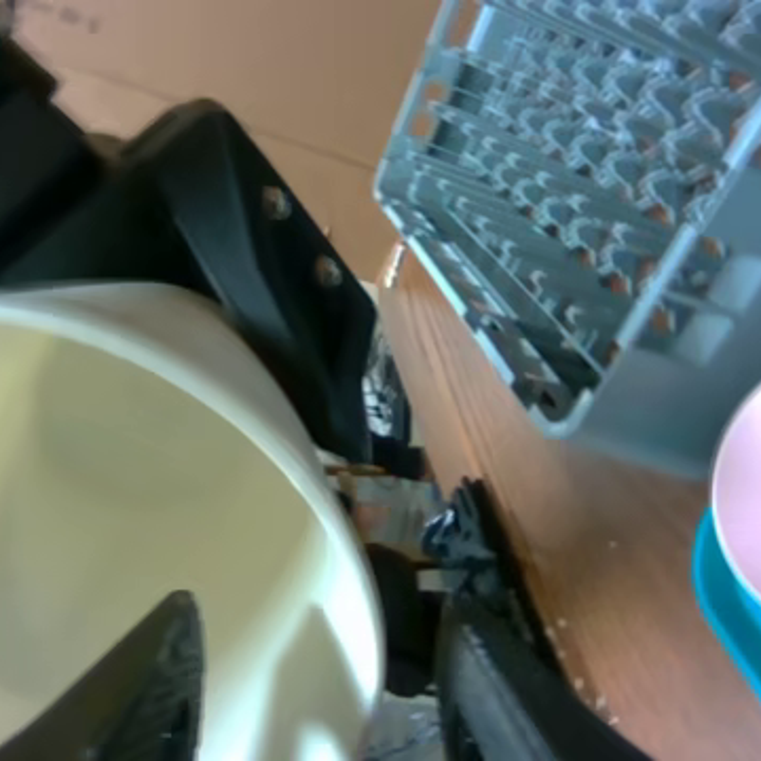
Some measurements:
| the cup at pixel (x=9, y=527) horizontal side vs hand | left |
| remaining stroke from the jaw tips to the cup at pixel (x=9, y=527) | 3.4 cm |
